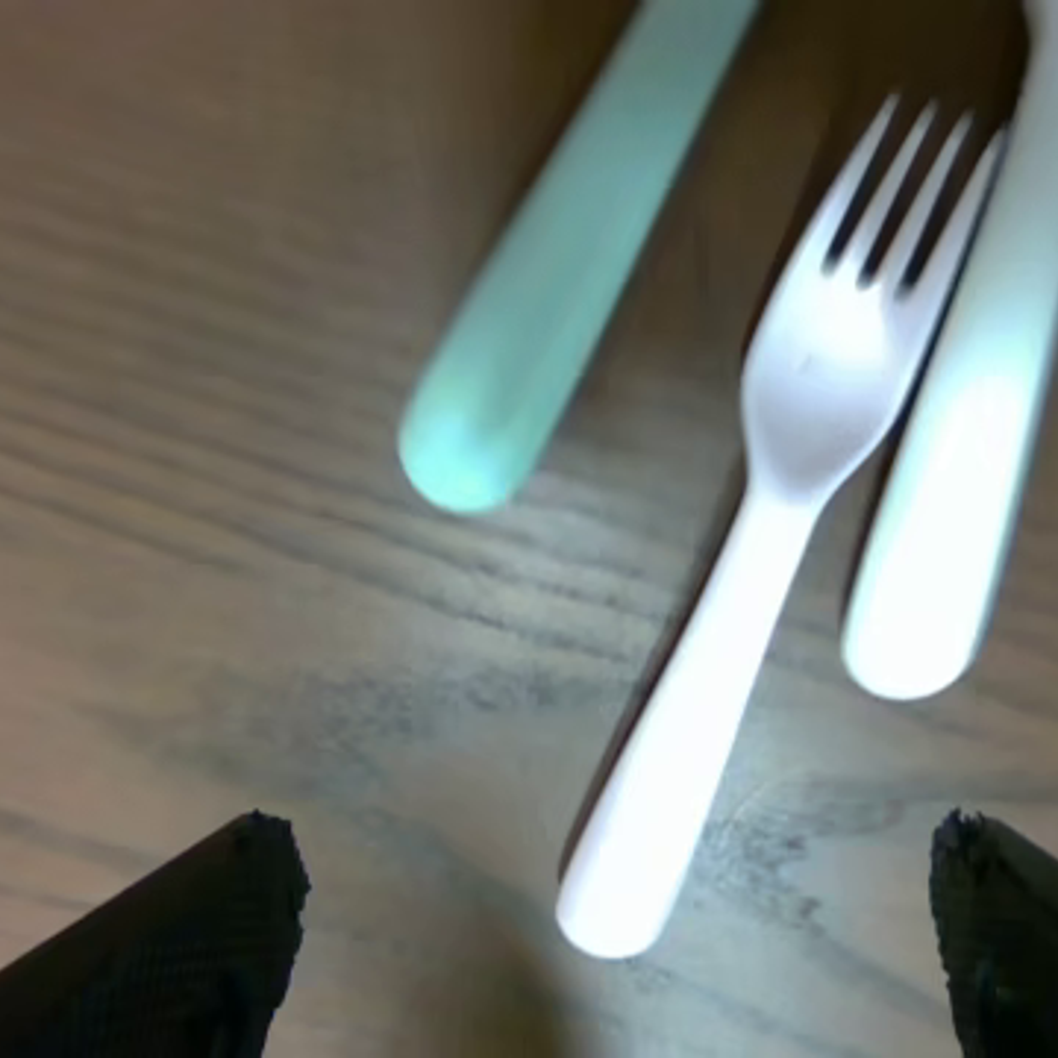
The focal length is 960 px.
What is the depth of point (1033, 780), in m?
0.176
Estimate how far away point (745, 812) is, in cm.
18.3
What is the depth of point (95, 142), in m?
0.150
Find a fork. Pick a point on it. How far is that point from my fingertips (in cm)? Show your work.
Where the fingertips would meet: pixel (596, 869), depth: about 9.5 cm
Fork: pixel (844, 327), depth: about 14.6 cm
Forward = object depth - fingertip depth = 14.6 - 9.5 = 5.1 cm
Right of the fingertips: about 3.8 cm
Down from the fingertips: about -6.5 cm
Distance = sqrt(forward^2 + right^2 + down^2) = sqrt(5.1^2 + 3.8^2 + (-6.5)^2) = 9.1 cm
